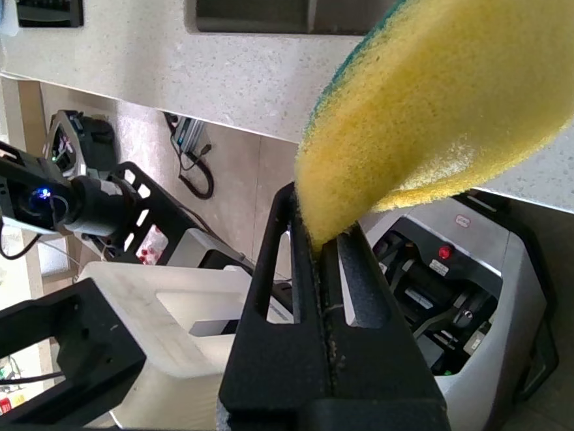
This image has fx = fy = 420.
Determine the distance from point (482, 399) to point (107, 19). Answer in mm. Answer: 1068 mm
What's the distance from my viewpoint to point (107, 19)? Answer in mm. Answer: 619 mm
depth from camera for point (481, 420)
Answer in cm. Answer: 98.5 cm
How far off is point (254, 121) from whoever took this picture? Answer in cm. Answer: 44.7 cm
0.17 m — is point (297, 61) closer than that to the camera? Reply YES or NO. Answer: NO
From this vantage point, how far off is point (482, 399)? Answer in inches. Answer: 38.1 in
